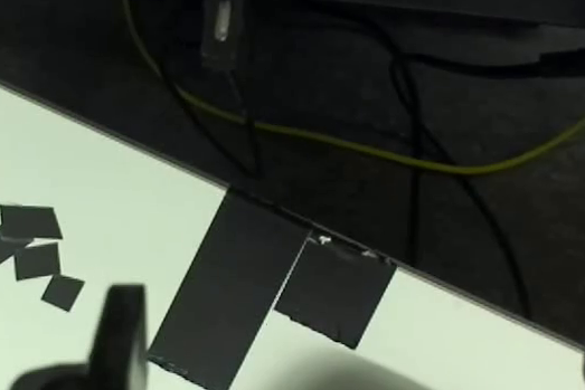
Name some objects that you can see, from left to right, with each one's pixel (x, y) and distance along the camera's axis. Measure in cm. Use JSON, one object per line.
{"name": "small black square", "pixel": [38, 260], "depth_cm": 45.9}
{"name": "small black square", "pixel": [62, 292], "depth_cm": 46.1}
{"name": "black tape strip", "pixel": [333, 288], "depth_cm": 44.6}

